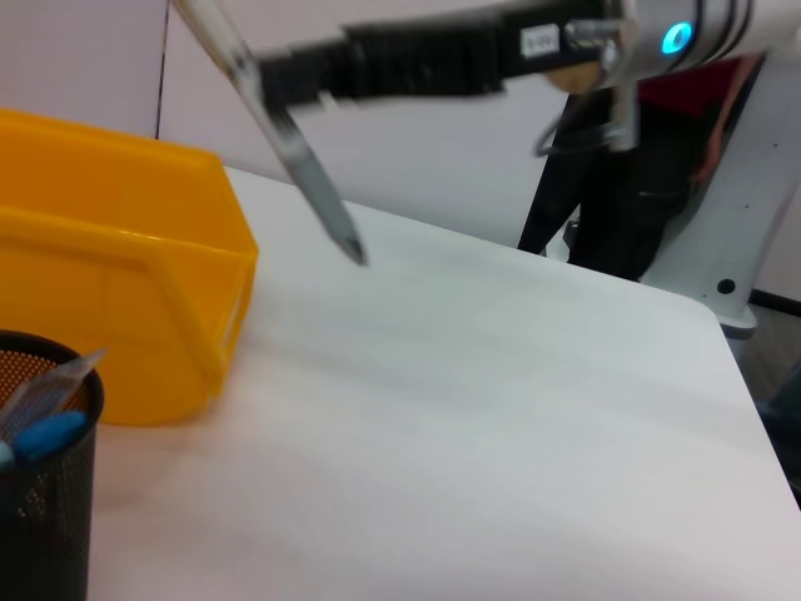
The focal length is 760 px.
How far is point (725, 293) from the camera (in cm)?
204.0
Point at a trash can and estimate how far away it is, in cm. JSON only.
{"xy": [113, 288], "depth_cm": 36.8}
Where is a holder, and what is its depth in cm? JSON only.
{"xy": [44, 513], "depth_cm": 26.5}
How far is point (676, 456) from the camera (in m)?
0.516
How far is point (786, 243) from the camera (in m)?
2.912
